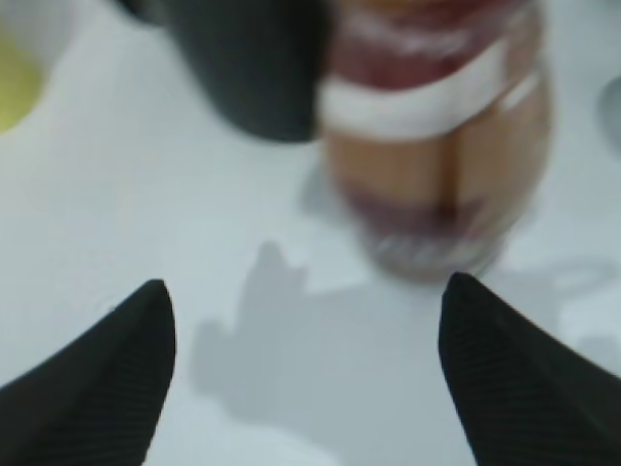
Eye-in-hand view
The extra depth of the point at 488,267 over the point at 29,389 is 82mm.
Measured from the camera, the point at 543,375 is 76mm away.
Of the point at 505,252 and the point at 71,371, the one in front from the camera's view is the point at 71,371.
From where the picture was taken, the point at 67,371 is about 79mm away.
From the look of it, the point at 82,393 is 74mm from the camera.
distance from the point at 488,267 to the point at 505,252 is roughly 7mm
The point at 82,393 and the point at 67,371 sit about 7mm from each other.
